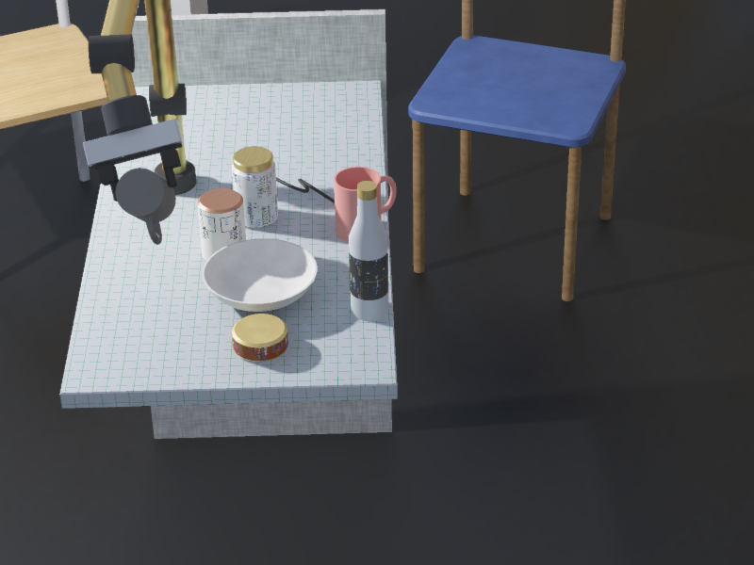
the can near (260, 337) breadth:
0.08 meters.
width of the bottle in scene:
0.06 meters.
the bowl camera distance:
2.91 meters.
3D distance between the mug near (146, 199) and the can near (260, 337):
0.34 meters.
